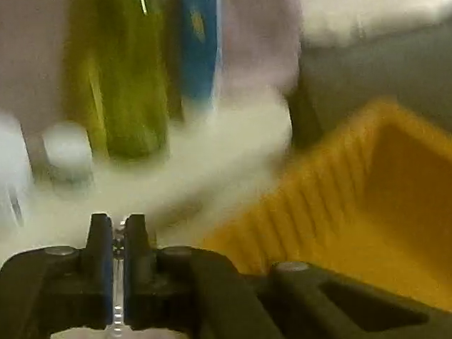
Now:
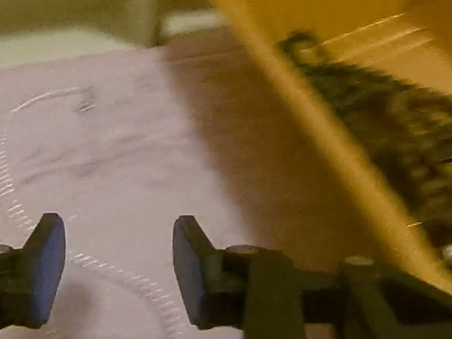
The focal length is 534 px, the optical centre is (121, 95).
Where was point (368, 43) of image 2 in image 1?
[336, 253]
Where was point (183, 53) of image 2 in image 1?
hidden
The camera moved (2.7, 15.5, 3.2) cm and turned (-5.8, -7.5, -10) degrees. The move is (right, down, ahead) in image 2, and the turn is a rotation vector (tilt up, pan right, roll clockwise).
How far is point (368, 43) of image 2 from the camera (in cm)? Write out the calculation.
Match in image 1: (336, 253)
Lens distortion: too large to triangulate
Depth ≈ 35.4 cm
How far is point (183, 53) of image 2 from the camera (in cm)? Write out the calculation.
Match in image 1: hidden, so can't triangulate
Depth ≈ 37.0 cm
